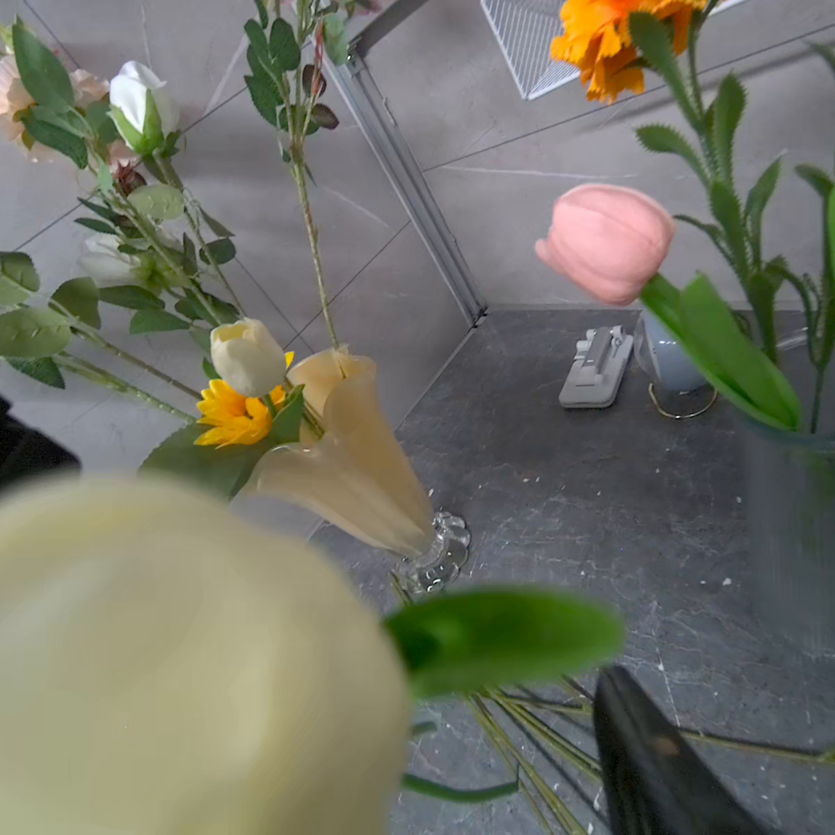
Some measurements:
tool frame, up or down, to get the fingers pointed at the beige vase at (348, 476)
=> down
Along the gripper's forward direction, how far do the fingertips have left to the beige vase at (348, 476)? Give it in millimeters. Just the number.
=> 246
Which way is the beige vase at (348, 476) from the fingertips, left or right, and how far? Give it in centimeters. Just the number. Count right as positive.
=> -9
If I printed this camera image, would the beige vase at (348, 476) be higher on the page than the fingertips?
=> yes
